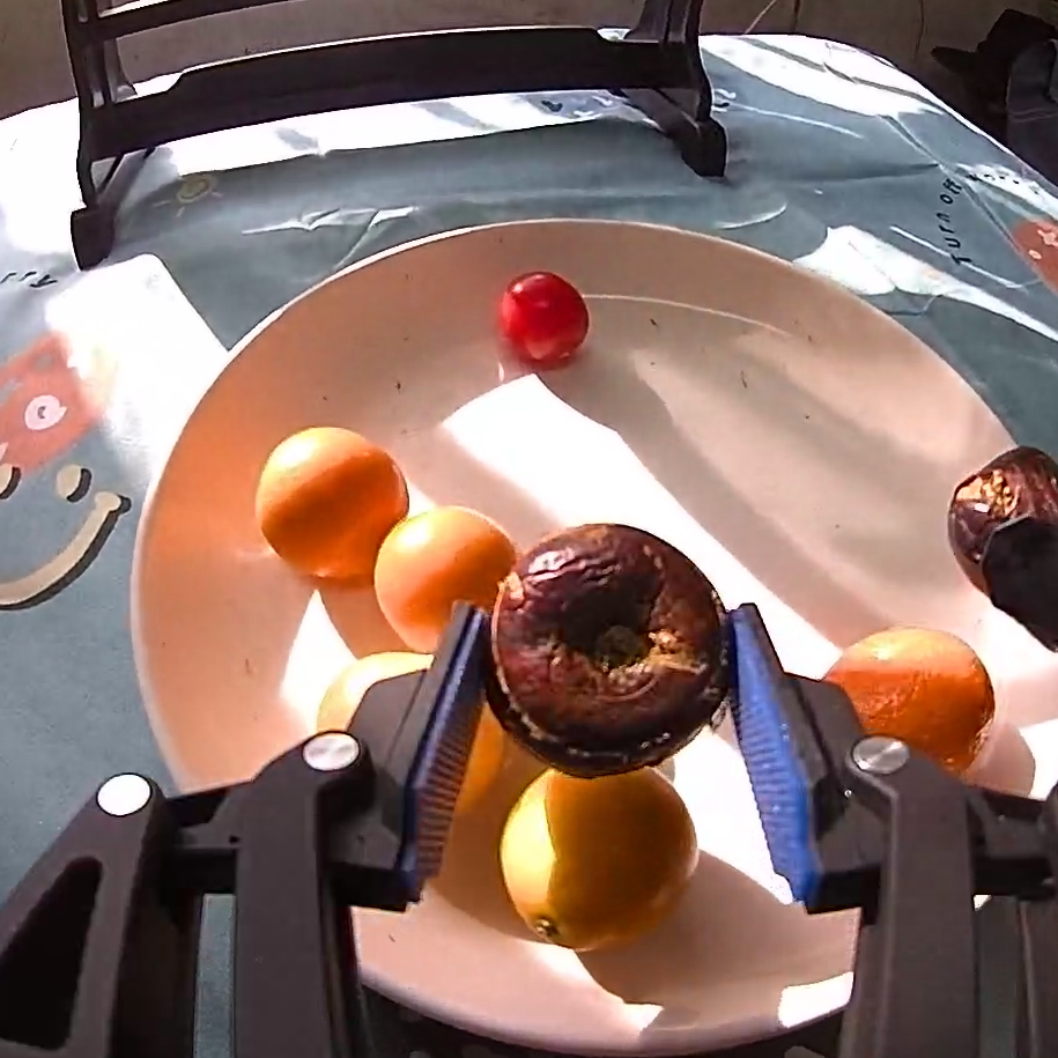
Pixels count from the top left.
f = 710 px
Of the two, the small red tomato and the yellow fruit @ (598, 862), the farther is the small red tomato.
The dark wrinkled brown fruit @ (609, 665) sits 0.106 m from the camera.
In reality, the small red tomato is 0.033 m wide.
Looking through the camera, the white plate is about 0.239 m away.
